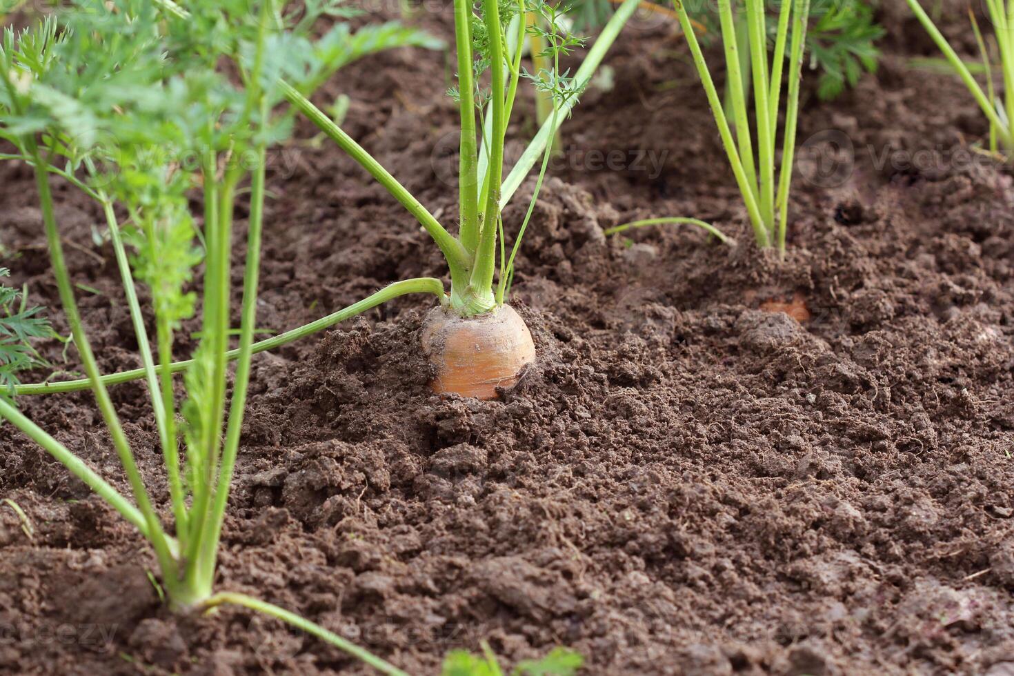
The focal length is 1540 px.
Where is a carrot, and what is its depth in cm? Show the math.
Location: (476, 351)
Edges: (425, 352), (534, 350)
Span in pixels = sqrt((534 - 425)^2 + (352 - 350)^2) = 109 px
Physical span ≈ 4.0 cm
Depth = focal length * physical span / span in pixels = 1540 * 4.0 / 109 = 56.5 cm
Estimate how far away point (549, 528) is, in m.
0.497
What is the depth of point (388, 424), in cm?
54.9
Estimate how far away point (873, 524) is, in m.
0.517
